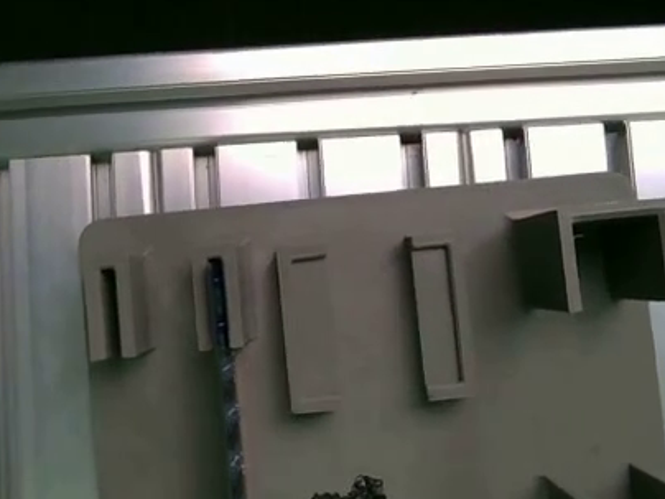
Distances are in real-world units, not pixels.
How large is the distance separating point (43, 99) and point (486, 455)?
21.1 centimetres

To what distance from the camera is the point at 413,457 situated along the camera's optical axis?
24.0 centimetres

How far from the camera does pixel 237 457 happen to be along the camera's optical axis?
227 mm

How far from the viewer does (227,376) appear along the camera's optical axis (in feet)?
0.732

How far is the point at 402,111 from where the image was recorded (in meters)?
0.250

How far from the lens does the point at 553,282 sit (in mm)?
218

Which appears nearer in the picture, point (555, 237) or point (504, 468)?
point (555, 237)

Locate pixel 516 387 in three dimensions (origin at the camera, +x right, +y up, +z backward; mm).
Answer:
(66, -50, -243)

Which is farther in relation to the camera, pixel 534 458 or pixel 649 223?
pixel 534 458

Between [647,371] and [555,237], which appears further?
[647,371]

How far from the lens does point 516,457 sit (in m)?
0.242

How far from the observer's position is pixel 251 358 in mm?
236

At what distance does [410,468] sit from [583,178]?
0.125 meters

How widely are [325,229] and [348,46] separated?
0.071m

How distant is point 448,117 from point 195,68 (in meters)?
0.098

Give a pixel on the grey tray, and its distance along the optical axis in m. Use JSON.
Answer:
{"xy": [489, 457], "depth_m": 0.242}

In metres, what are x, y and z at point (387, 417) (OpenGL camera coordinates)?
(0.020, -0.061, -0.240)

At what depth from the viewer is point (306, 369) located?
228 mm
